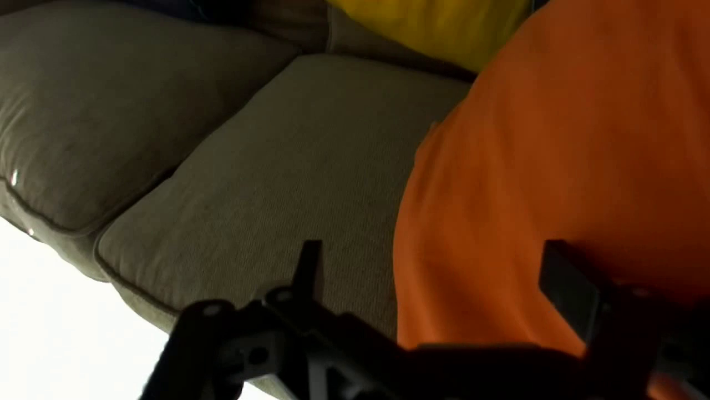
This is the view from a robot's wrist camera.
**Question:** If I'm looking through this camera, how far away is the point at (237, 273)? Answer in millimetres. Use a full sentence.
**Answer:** Relative to the camera, the point at (237, 273) sits at a depth of 415 mm.

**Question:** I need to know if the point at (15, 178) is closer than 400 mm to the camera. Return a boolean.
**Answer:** False

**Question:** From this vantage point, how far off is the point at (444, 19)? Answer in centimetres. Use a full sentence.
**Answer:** The range from the camera to the point at (444, 19) is 50.0 cm.

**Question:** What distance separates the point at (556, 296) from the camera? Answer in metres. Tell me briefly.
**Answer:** The point at (556, 296) is at a depth of 0.148 m.

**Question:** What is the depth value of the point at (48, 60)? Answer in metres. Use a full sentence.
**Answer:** The camera is separated from the point at (48, 60) by 0.637 m.

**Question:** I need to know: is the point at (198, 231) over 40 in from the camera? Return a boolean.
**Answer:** False

